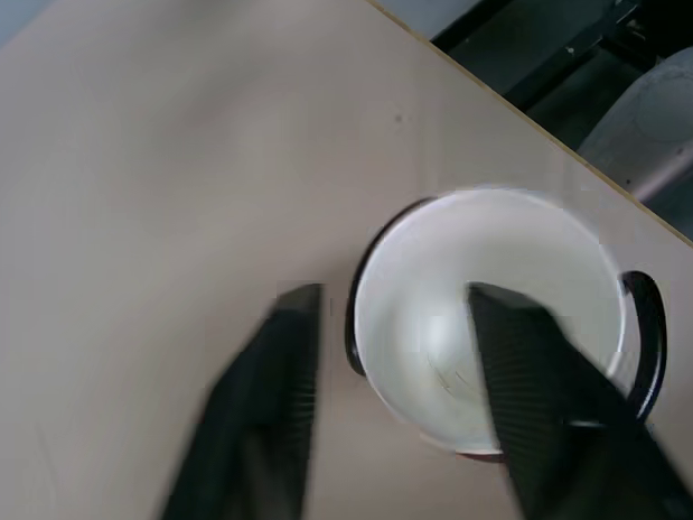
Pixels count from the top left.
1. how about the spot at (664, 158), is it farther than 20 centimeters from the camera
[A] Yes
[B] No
A
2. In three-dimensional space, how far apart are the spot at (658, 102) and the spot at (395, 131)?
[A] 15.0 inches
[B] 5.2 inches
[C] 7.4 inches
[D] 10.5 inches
A
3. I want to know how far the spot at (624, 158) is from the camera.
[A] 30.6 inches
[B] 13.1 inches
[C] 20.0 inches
C
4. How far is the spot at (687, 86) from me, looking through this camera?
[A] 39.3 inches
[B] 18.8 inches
B
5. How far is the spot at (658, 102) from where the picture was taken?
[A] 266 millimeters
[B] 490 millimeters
B
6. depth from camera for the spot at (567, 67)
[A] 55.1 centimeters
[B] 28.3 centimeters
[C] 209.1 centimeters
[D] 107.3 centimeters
D
